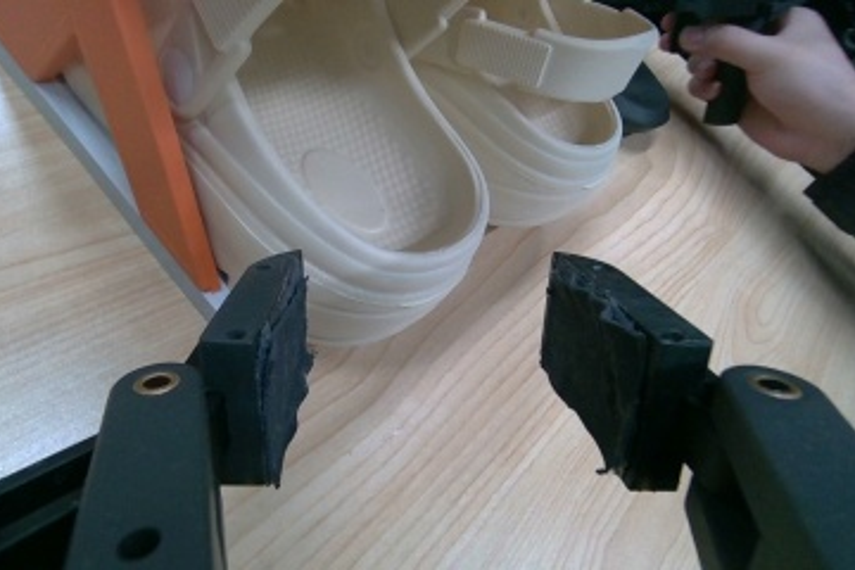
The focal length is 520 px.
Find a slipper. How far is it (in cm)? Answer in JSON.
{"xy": [336, 172], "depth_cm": 18.5}
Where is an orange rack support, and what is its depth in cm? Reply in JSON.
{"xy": [55, 34], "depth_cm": 16.0}
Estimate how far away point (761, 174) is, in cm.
42.8
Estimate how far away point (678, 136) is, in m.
0.408
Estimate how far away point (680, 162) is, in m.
0.385
